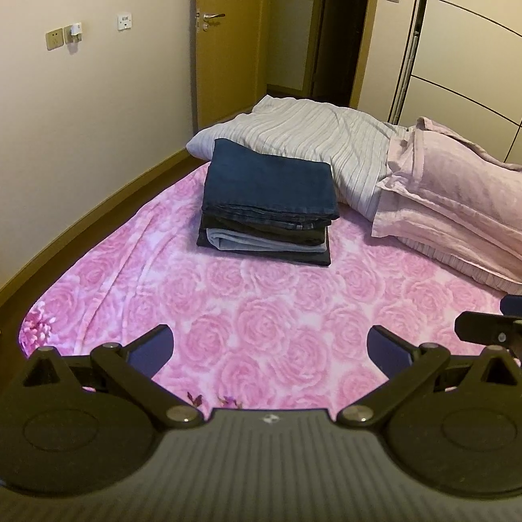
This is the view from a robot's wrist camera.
Which lies at the greater depth: the pink blanket at (266, 334) or the dark garment at (249, 187)?
the dark garment

how wide would u say the dark garment at (249, 187) is
12.5 inches

